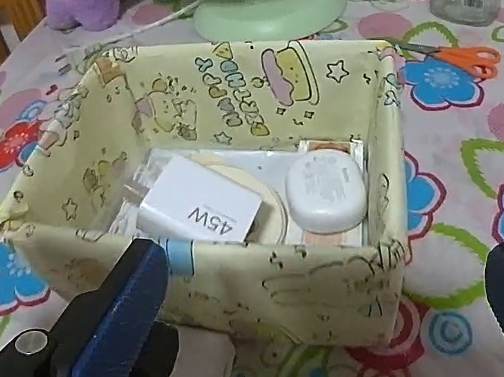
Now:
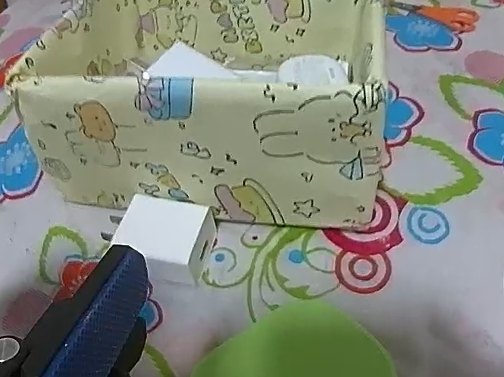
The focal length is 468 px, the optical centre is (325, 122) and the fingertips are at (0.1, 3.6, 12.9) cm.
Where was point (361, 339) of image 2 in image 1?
out of view
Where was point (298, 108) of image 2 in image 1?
[309, 273]
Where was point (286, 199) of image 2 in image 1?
[303, 331]
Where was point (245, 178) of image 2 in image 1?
[258, 317]
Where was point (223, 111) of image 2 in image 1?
[227, 273]
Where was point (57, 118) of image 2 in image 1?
[57, 266]
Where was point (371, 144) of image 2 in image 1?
[389, 292]
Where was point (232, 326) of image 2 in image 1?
out of view
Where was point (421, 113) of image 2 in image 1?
[443, 193]
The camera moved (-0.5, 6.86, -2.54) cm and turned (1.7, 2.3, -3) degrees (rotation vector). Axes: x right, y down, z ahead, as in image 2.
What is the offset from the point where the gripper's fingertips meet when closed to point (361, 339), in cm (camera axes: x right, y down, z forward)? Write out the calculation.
In image 1: out of view, so can't triangulate
Estimated depth ~ 19.8 cm
Right of the camera ~ 1.6 cm
Down from the camera ~ 10.0 cm
Offset = (right, down, depth) - fingertips = (1.6, 10.0, 19.8) - (0.1, 3.6, 12.9) = (1.5, 6.4, 6.9) cm
Between the fingers? no
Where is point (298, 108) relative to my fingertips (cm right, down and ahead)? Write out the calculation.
In image 1: (309, 273)
Lens distortion: small
Without the rotation = (309, 273) rotated by (-1.7, -2.3, 3) degrees = (282, 287)
Parallax in y = 287 - 108 = 179 px
Pixels from centre = 287 - 122 = 165 px
Depth = (focal length * move down - pixels from centre * move ahead) / parallax = (468 * 6.86 - 165 * (-2.54)) / 179 = (3210.48 - (-419.1)) / 179 = 3629.58 / 179 = 20.3 cm
Right of the camera = (x - centre x) * depth / focal length = (298 - 325) * 20.3 / 468 = -1.2 cm
Down from the camera = (y - centre y) * depth / focal length = (108 - 122) * 20.3 / 468 = -0.6 cm
Offset = (right, down, depth) - fingertips = (-1.2, -0.6, 20.3) - (0.1, 3.6, 12.9) = (-1.3, -4.2, 7.4) cm
Between the fingers? no
